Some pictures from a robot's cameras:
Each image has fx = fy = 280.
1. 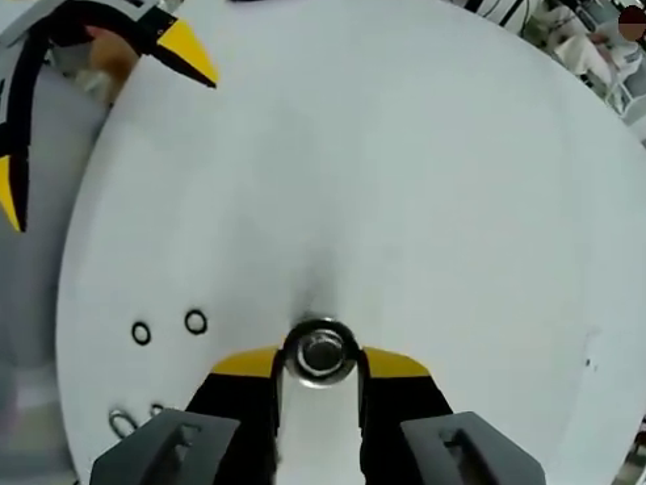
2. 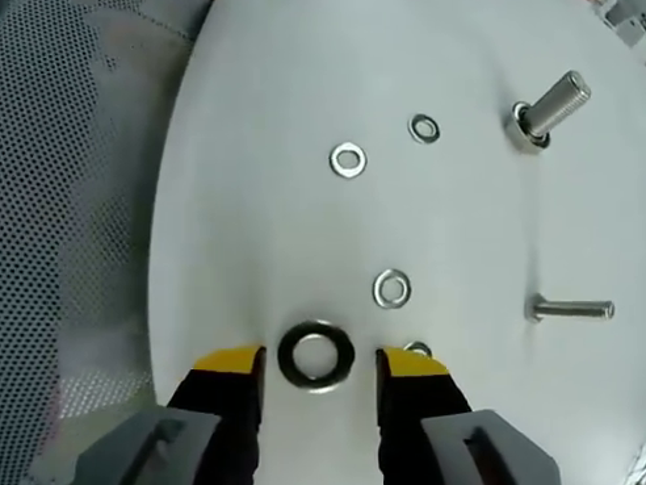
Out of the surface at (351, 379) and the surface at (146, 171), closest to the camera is the surface at (351, 379).
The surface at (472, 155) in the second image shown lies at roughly 5.6 inches from the camera.
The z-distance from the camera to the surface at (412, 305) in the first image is 7.7 inches.
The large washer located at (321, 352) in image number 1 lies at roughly 4.9 inches from the camera.
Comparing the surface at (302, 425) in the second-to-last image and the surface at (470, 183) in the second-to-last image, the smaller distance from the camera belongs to the surface at (302, 425) in the second-to-last image.
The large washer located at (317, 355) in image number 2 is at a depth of 4.9 inches.
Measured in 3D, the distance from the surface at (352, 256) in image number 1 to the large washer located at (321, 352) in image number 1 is 3.4 inches.
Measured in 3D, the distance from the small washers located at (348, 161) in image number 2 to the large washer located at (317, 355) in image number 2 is 3.9 inches.
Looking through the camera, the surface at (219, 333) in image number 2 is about 5.0 inches away.
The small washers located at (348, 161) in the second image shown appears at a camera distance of 5.5 inches.
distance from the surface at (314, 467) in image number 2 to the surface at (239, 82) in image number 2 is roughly 9.0 inches
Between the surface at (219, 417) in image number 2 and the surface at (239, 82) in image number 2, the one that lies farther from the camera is the surface at (239, 82) in image number 2.
